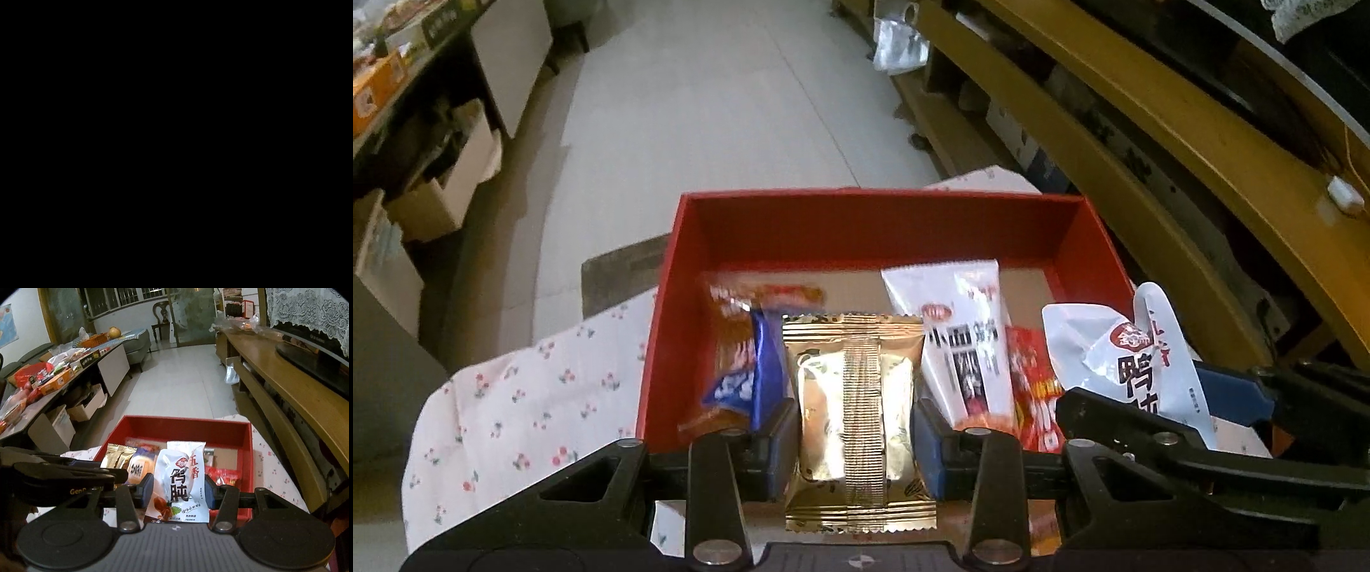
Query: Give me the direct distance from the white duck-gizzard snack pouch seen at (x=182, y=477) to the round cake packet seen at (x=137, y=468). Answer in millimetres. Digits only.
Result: 138
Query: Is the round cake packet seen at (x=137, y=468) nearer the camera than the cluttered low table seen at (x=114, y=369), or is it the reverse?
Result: round cake packet
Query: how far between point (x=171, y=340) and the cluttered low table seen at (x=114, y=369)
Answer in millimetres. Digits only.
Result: 1840
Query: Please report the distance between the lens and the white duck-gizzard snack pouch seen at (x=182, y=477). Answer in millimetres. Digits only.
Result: 135
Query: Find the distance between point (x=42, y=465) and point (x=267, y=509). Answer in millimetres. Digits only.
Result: 149
